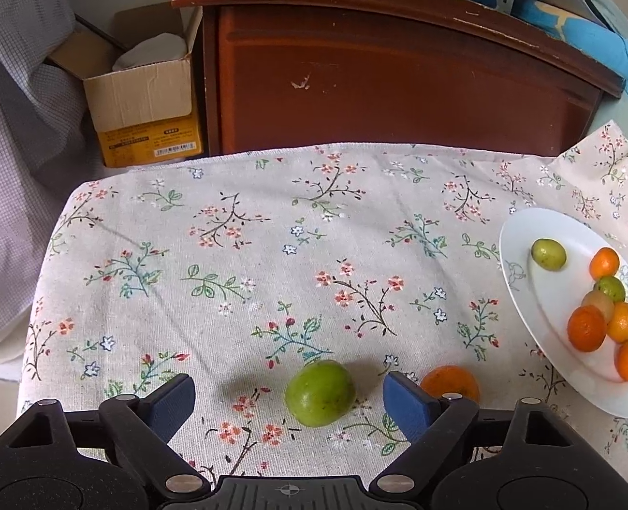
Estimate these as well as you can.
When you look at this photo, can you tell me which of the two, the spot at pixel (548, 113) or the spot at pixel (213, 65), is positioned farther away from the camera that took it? Between the spot at pixel (548, 113) and the spot at pixel (213, 65), the greater distance from the camera belongs to the spot at pixel (548, 113).
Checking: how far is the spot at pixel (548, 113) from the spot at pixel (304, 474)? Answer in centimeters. Measured point to point, the spot at pixel (548, 113) and the spot at pixel (304, 474) are 42.3 cm apart.
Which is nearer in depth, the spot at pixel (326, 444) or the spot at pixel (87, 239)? For the spot at pixel (326, 444) versus the spot at pixel (87, 239), closer to the camera is the spot at pixel (326, 444).
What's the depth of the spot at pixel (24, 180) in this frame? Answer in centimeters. The distance between the lens and the spot at pixel (24, 180) is 28.4 cm.
